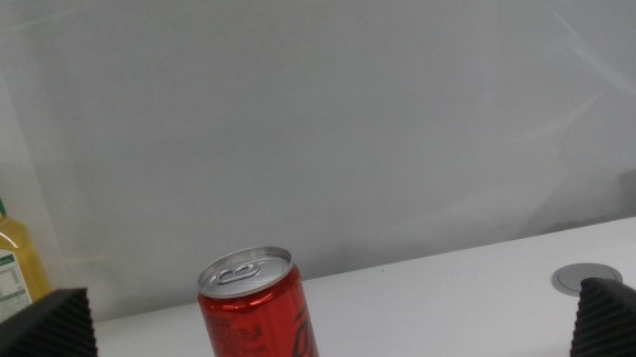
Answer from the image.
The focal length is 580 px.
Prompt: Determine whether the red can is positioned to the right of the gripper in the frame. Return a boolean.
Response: False

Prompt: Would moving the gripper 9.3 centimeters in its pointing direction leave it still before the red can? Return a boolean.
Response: True

